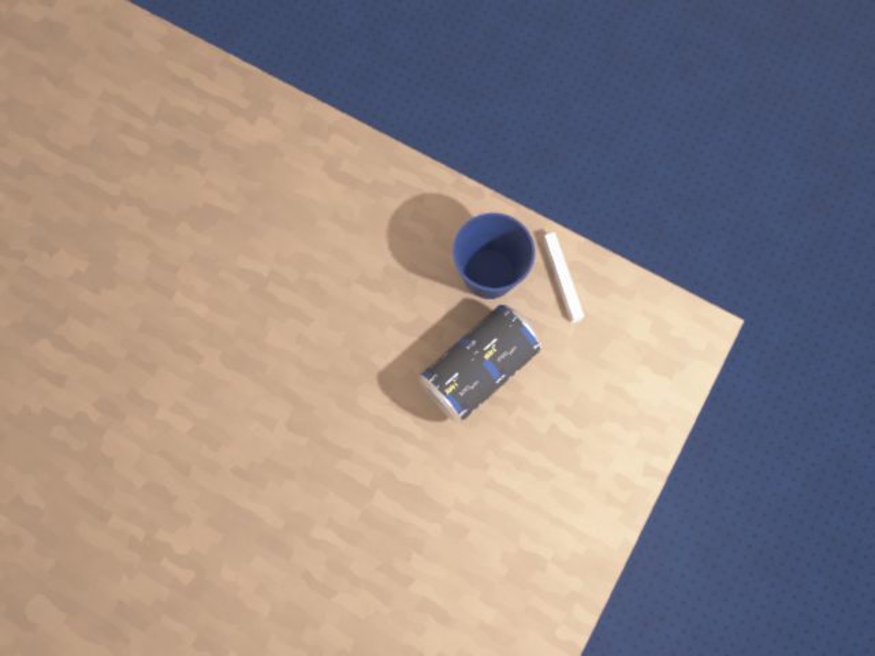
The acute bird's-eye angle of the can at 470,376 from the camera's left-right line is 42°.
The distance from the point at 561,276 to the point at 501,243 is 7.5 cm.
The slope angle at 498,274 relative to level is 0°.
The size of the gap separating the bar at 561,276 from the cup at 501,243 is 3.7 cm.
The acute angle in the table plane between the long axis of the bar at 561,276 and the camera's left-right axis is 73°.
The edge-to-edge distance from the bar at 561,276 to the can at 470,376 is 5.1 cm.
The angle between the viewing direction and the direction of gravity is 13°.
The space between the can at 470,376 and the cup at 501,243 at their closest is 1.1 cm.
